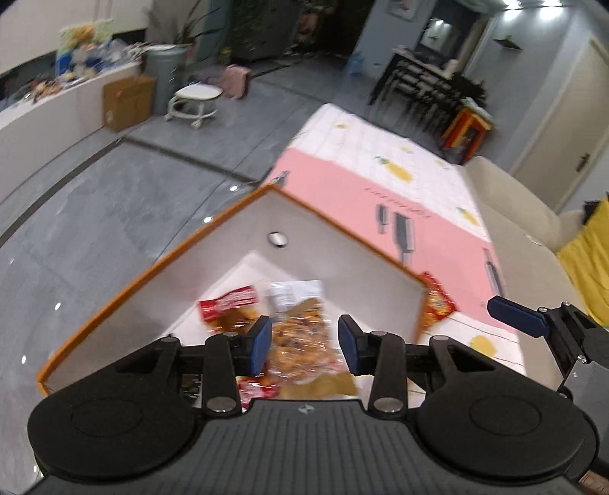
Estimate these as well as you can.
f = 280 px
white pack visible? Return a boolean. True
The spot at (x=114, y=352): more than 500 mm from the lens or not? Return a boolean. False
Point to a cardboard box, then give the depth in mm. (x=127, y=100), 1068 mm
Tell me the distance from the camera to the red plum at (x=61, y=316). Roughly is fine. No red plum in this image
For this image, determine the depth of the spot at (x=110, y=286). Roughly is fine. About 662 mm
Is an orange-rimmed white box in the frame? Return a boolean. True
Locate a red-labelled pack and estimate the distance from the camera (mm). (x=229, y=300), 307 mm
